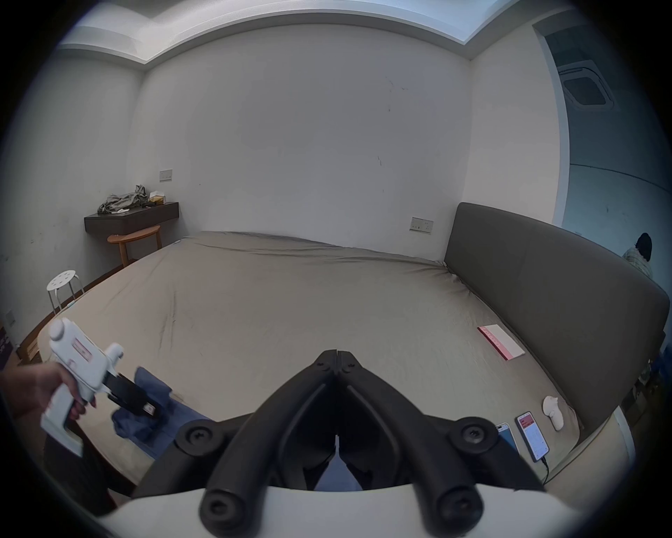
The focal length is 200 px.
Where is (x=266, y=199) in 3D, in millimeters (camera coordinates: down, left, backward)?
(-505, 501, -1326)

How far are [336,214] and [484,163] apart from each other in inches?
44.08

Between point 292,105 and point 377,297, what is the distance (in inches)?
53.44

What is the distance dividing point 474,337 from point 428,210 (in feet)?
3.296

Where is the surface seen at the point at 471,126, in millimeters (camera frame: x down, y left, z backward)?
(-1108, -1052, -1035)

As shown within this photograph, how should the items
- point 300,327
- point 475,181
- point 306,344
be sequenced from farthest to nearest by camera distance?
point 475,181 > point 300,327 > point 306,344

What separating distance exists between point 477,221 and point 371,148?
0.845 metres

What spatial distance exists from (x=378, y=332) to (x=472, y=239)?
945 mm

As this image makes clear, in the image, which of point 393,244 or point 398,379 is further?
point 393,244

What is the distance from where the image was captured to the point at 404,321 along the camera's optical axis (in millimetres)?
693

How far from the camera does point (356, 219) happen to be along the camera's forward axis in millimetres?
1374

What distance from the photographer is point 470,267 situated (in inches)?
41.83

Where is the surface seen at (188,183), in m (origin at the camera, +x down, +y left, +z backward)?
(-0.718, 1.222, -1.258)

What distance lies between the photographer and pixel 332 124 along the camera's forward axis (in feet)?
3.665

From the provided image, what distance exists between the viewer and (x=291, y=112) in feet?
3.534

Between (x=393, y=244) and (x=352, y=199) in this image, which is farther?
(x=393, y=244)

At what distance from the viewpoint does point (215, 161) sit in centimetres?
120.3

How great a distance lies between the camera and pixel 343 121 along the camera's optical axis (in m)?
1.104

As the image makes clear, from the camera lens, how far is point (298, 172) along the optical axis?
1.253 m

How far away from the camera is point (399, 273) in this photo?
3.682 feet

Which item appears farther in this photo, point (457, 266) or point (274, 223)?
point (274, 223)

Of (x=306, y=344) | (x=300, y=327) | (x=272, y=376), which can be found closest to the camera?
(x=272, y=376)

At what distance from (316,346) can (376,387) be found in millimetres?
488
